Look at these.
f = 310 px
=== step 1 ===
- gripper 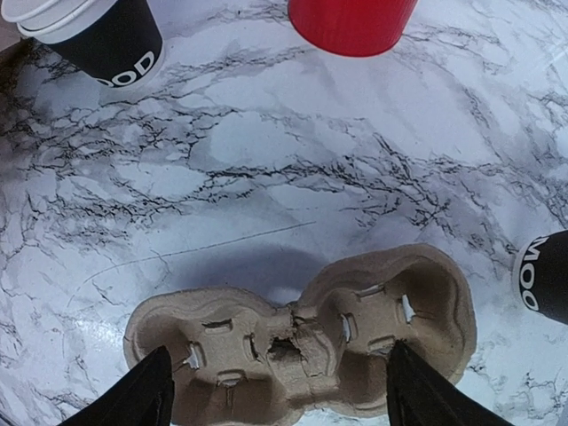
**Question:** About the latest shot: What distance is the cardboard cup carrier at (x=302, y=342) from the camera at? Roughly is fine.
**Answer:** about 0.16 m

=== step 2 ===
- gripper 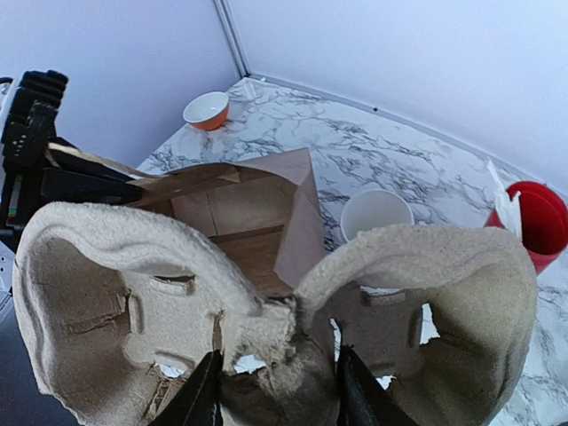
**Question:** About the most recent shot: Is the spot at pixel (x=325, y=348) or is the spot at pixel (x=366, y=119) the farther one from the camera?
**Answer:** the spot at pixel (x=366, y=119)

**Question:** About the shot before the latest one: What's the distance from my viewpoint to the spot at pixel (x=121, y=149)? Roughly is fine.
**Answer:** about 0.22 m

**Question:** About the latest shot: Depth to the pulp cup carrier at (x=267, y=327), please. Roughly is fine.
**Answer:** about 0.07 m

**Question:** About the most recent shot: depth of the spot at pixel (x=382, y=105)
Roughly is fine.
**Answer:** about 0.64 m

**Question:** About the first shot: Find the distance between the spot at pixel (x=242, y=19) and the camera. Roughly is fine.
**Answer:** about 0.23 m

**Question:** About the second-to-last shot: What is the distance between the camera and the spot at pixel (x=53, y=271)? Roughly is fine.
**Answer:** about 0.21 m

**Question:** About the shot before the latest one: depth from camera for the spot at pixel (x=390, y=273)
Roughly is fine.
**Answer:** about 0.16 m

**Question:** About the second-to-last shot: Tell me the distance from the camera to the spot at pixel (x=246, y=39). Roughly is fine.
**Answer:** about 0.23 m

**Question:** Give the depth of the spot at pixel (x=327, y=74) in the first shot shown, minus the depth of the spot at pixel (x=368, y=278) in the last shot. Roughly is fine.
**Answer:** 0.14 m

